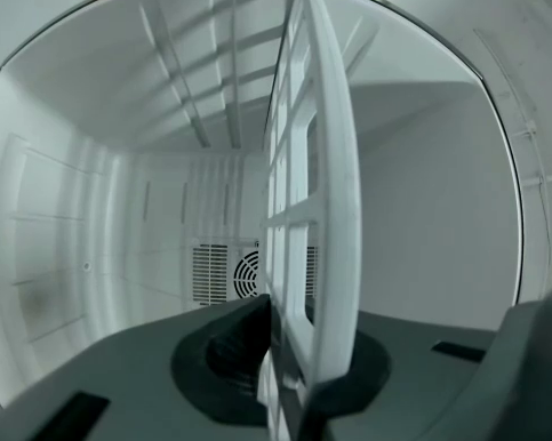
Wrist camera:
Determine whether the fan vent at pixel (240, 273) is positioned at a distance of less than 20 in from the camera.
Yes
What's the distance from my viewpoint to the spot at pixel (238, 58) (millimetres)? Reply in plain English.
In this image, the depth of the spot at pixel (238, 58) is roughly 88 mm.
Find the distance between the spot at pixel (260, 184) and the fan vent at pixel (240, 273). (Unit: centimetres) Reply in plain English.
The straight-line distance between the spot at pixel (260, 184) and the fan vent at pixel (240, 273) is 12.5 cm.
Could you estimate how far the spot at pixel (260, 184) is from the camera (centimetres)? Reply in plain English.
The distance between the lens and the spot at pixel (260, 184) is 23.8 cm.
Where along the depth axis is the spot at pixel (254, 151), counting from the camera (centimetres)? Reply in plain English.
The depth of the spot at pixel (254, 151) is 22.8 cm.
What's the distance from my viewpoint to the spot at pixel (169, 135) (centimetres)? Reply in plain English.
The estimated depth of the spot at pixel (169, 135) from the camera is 17.7 cm.
